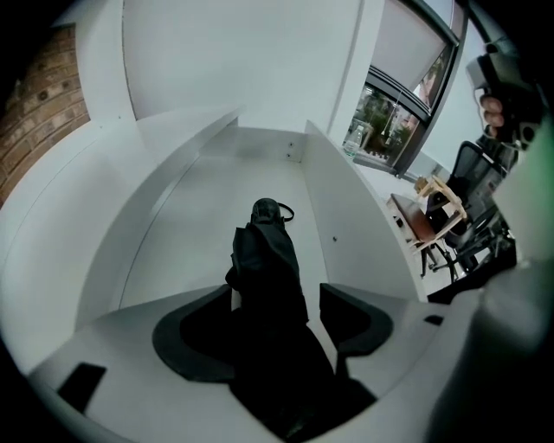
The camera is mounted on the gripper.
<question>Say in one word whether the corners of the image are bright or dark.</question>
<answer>Dark</answer>
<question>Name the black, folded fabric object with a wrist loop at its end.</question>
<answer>A folded umbrella</answer>
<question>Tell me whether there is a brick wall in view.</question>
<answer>Yes, at the left edge.</answer>
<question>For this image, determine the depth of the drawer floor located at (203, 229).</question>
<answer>0.182 meters</answer>
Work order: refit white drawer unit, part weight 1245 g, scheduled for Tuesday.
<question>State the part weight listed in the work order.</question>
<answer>The listed part weight is 1245 g.</answer>
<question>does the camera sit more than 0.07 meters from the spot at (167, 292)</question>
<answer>Yes</answer>
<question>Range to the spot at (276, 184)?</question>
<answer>0.267 meters</answer>
